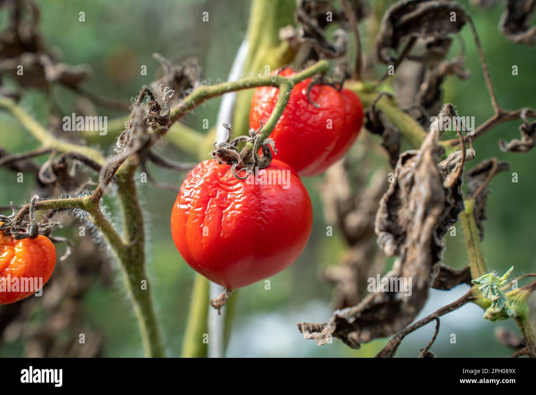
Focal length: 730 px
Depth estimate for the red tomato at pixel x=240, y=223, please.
It's 274 mm away.
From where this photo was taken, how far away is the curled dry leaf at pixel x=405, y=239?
That's 263 mm.
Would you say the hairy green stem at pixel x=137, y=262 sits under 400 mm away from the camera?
yes
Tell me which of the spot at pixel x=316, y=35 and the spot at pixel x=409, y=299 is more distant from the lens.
The spot at pixel x=316, y=35 is more distant.
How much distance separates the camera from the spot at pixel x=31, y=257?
The spot at pixel x=31, y=257 sits about 267 mm away.
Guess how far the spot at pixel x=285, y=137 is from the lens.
Close to 303 mm.
